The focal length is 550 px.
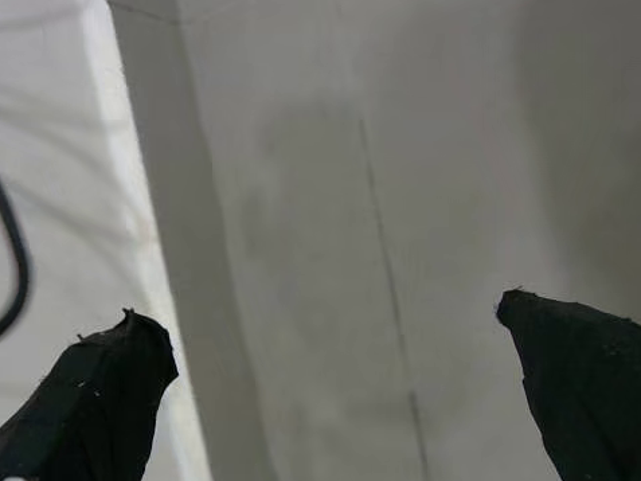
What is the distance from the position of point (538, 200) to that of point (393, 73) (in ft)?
0.457

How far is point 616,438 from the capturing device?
72 mm

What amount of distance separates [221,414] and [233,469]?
0.166 ft

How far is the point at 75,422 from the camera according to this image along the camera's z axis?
0.066 metres

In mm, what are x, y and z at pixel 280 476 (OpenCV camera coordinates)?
(-38, 230, 518)

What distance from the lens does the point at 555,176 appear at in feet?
1.237

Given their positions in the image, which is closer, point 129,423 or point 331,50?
point 129,423

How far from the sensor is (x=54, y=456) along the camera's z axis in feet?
0.200

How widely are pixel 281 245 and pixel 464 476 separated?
24.2 centimetres

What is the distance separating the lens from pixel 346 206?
44.9cm

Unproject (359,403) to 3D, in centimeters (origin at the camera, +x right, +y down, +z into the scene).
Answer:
(3.5, 14.3, 47.1)

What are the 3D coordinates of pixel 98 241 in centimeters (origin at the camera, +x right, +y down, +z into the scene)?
(-17.2, 0.1, 42.2)

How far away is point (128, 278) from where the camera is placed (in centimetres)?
43.9

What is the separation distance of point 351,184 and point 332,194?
1.8cm

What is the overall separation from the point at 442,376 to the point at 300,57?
279mm

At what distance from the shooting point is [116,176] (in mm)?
447

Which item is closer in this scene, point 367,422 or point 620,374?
point 620,374

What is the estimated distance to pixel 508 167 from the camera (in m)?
0.387

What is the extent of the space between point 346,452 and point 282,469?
7.5cm

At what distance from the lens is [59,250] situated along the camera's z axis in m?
0.389
